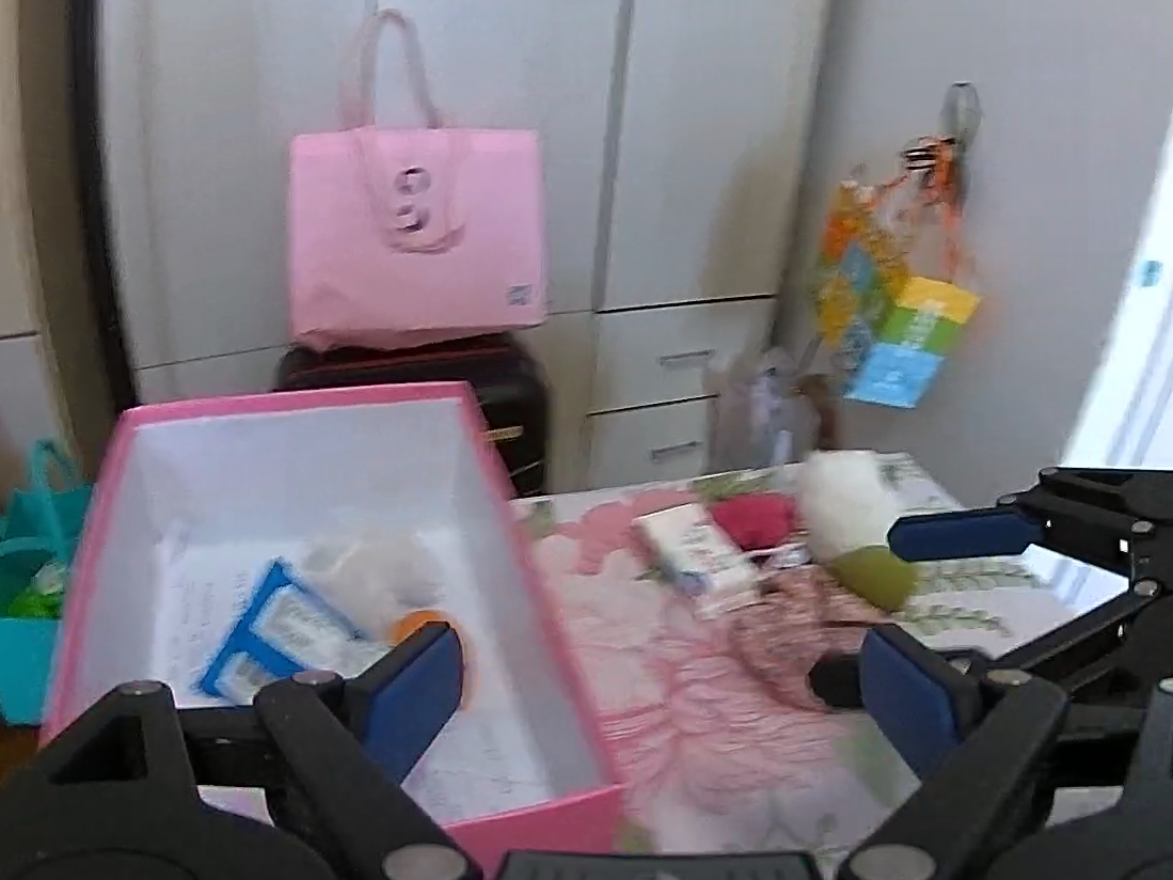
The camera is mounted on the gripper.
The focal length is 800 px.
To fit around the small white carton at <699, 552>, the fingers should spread 5.0 cm.
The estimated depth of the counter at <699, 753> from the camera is 38.8 cm.
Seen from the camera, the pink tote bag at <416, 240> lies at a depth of 91.5 cm.
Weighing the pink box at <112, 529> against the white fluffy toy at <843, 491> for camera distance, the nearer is the pink box.
